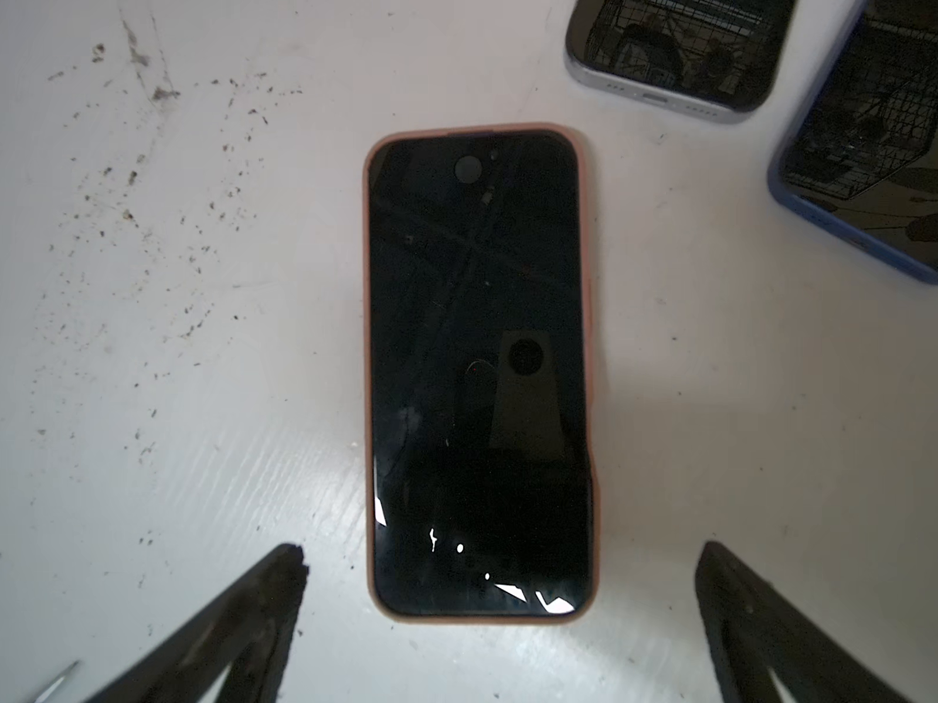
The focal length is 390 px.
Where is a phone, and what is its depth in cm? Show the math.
Pixel: (482, 533)
Endpoints: (367, 375), (589, 372)
Span in the image = √((589 - 367)² + (375 - 372)²) = 222 px
True span ≈ 7.3 cm
Distance = focal length × true span / span in the image = 390 × 7.3 / 222 = 12.8 cm
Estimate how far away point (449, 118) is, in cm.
14.4
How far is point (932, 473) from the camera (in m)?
0.128
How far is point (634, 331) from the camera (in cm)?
13.6
